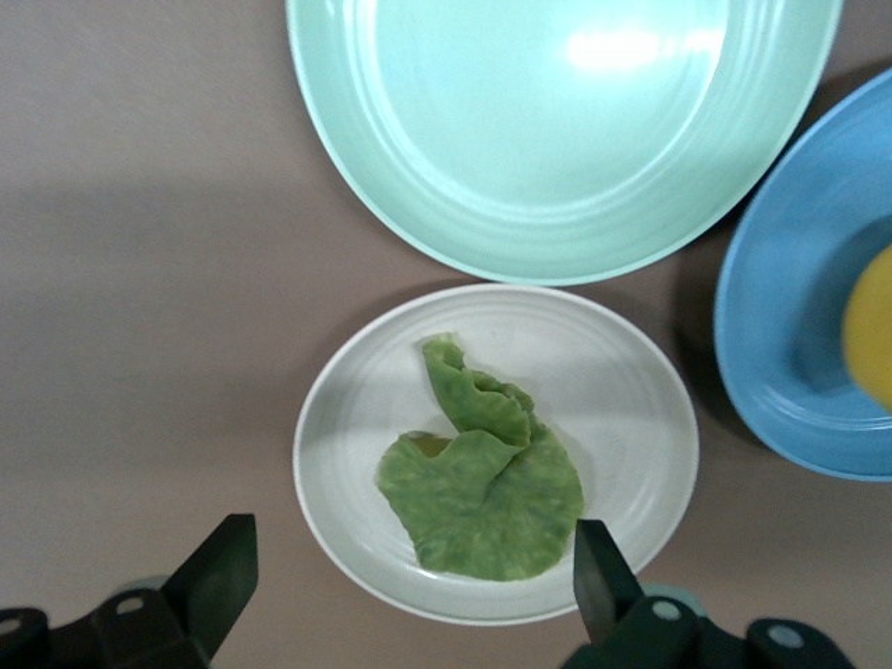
Should the TCP slide left or right to align with the blue plate near 816,223? Use a full sentence.
In this image, the blue plate near 816,223 sits on the gripper's right.
Looking at the image, how far left or right of the fingertips is the pale mint-green plate near 547,142, in cm? Use a full sentence.
The lateral offset of the pale mint-green plate near 547,142 from the gripper fingertips is 5.1 cm to the right.
tcp to the blue plate near 816,223 along the approach axis, how far
(in cm) Use a full sentence.
The fingertips would come level with the blue plate near 816,223 after a forward move of 8.3 cm.
up/down in my cam frame to face the pale mint-green plate near 547,142
Use a full sentence.
In the wrist camera frame, the gripper points at the pale mint-green plate near 547,142 by going up.
